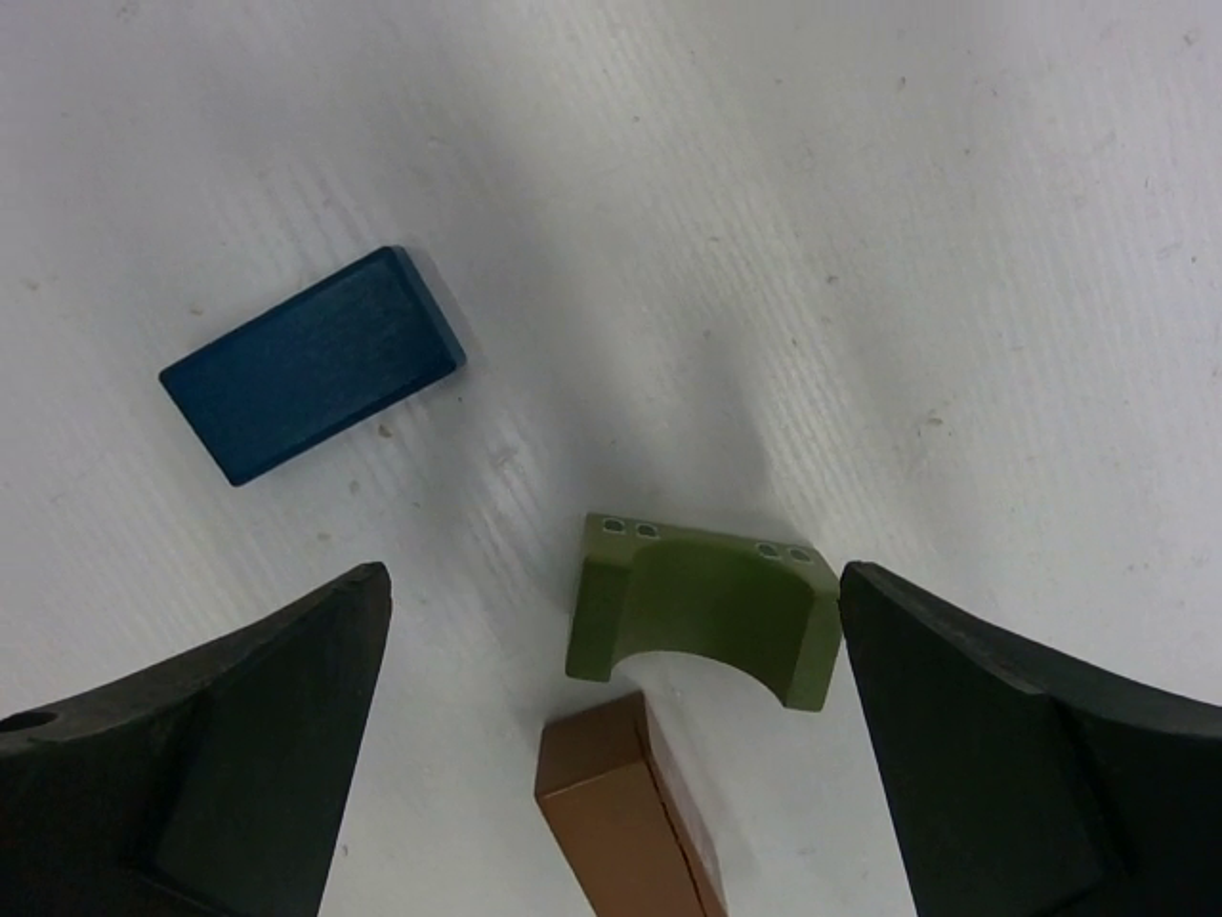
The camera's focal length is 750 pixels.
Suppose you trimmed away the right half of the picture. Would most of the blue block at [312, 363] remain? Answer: yes
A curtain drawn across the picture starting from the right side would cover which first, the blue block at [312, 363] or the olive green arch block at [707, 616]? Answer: the olive green arch block
